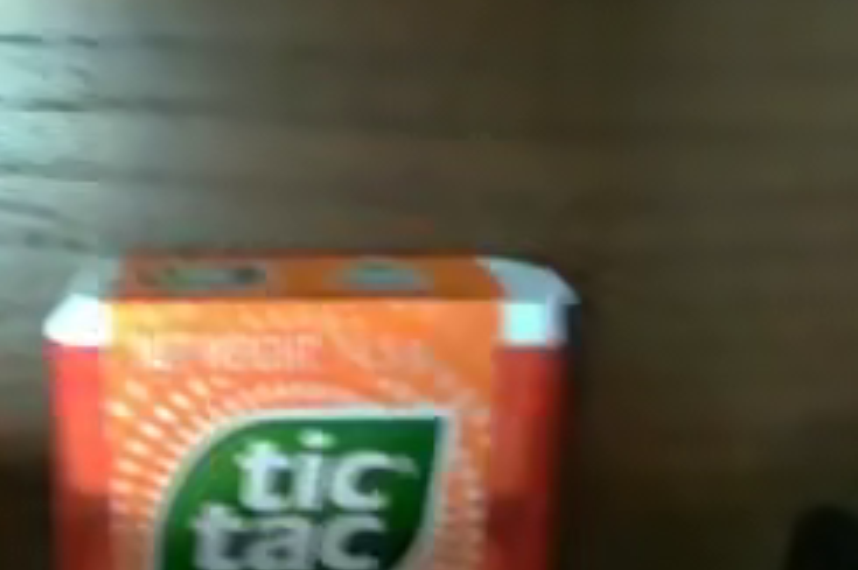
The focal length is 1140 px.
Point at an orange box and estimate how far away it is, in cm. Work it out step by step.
Pixel: (309, 396)
Edges: (57, 517), (551, 517)
Apparent size = 551 - 57 = 494 px
Actual size ≈ 3.7 cm
Distance = focal length · actual size / apparent size = 1140 · 3.7 / 494 = 8.5 cm
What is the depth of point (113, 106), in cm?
9.5
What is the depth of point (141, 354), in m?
0.082
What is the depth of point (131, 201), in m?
0.096
